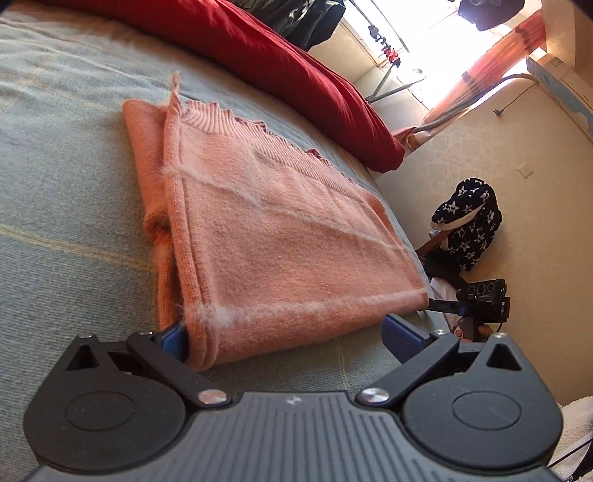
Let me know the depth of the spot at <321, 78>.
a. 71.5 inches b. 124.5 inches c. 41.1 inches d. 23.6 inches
d.
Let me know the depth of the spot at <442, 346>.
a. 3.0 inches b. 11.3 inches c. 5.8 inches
a.
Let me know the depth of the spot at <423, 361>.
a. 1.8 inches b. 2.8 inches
b.
